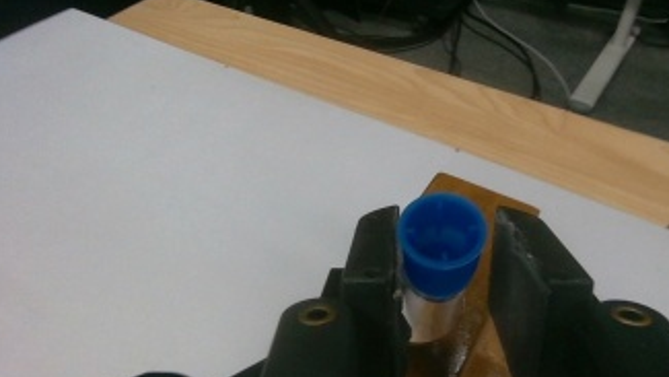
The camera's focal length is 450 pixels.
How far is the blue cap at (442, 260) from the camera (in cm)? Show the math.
True size: about 1.9 cm
Endpoints: (442, 194), (442, 299)
Apparent size = 299 - 194 = 105 px
Depth = focal length * true size / apparent size = 450 * 1.9 / 105 = 8.1 cm
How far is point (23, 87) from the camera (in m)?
0.336
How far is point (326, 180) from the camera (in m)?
0.266
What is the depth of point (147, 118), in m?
0.309
